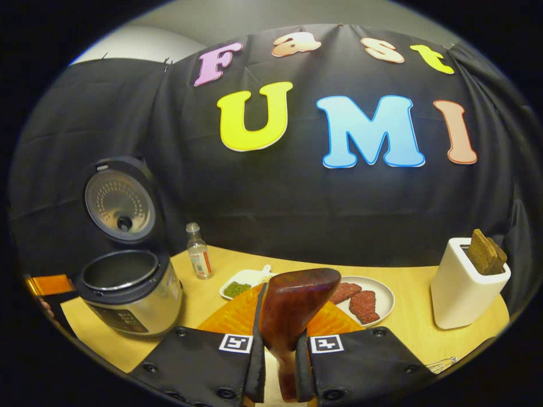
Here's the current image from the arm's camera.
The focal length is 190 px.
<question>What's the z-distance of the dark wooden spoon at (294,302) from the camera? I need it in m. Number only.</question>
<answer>0.065</answer>
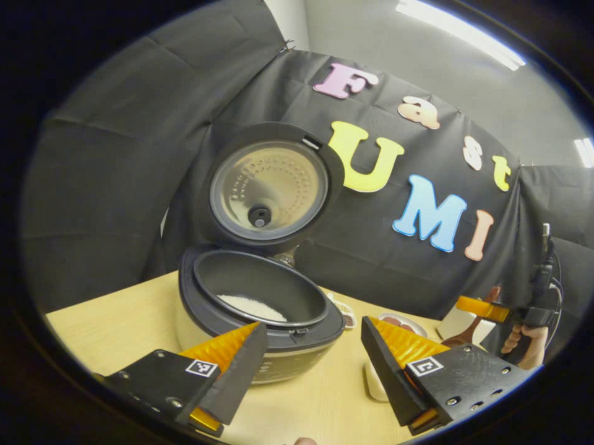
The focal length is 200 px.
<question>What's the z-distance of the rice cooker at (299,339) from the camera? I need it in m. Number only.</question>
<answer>0.189</answer>
